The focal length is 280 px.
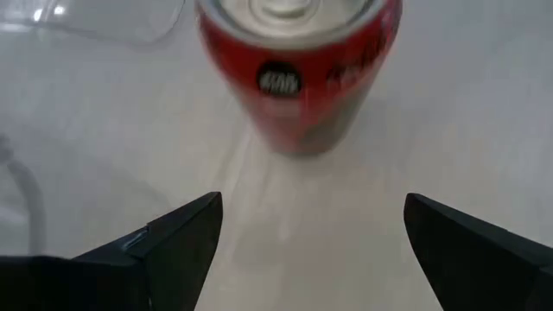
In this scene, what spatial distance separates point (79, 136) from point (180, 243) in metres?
0.183

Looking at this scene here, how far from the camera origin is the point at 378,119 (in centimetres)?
18.6

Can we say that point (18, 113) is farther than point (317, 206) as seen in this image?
Yes

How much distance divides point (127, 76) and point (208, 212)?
171mm

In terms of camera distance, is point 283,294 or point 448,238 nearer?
point 448,238

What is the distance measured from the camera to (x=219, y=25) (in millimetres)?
81

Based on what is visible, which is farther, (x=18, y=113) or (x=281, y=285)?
(x=18, y=113)

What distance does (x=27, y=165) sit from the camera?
0.205m

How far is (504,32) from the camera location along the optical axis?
0.624 feet

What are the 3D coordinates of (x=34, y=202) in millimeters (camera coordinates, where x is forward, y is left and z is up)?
(198, 175, -32)

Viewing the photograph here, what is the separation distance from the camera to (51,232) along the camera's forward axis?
0.631 ft

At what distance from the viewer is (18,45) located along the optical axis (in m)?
0.227

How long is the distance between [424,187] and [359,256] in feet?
0.196

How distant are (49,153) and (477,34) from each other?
0.318 m

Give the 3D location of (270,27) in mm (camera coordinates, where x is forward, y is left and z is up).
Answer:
(78, 3, 37)

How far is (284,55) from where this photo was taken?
7.7 centimetres

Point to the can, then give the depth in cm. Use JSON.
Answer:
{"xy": [298, 69], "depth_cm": 7.9}

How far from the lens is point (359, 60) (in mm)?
80
